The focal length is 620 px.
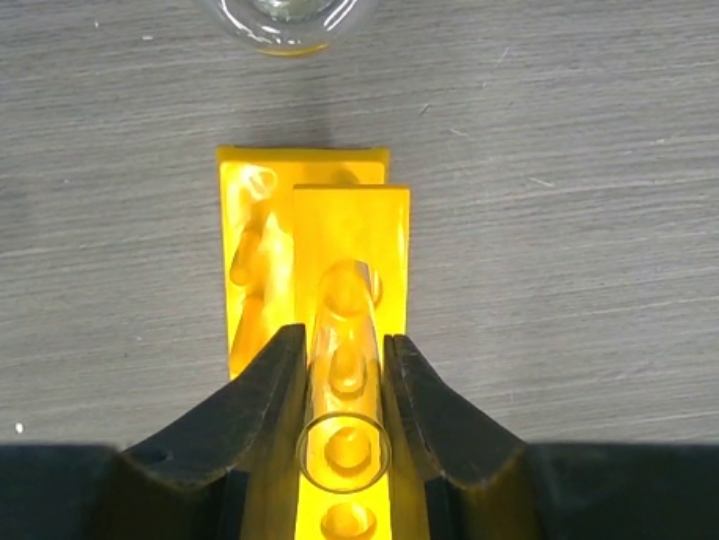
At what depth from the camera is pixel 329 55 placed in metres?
0.272

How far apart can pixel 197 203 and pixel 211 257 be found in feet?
0.087

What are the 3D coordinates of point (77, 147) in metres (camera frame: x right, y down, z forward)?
(-0.127, -0.055, 0.275)

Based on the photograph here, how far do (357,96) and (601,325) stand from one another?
170mm

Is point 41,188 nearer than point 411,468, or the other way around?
point 411,468

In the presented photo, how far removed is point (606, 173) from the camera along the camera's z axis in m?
0.296

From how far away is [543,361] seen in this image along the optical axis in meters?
0.323

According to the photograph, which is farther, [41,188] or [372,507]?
[41,188]

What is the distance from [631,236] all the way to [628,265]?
15mm

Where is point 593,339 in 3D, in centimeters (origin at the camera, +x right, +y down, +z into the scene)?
(12.2, 3.6, 32.1)

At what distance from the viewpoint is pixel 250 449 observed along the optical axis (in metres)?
0.078

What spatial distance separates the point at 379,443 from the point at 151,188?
0.202 m

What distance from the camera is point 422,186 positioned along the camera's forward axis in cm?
29.2

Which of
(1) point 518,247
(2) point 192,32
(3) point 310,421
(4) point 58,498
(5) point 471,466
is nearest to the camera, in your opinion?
(4) point 58,498

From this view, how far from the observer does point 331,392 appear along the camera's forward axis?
13.0cm

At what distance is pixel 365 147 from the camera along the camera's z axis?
28.4 centimetres

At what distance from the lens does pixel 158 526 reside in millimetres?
47
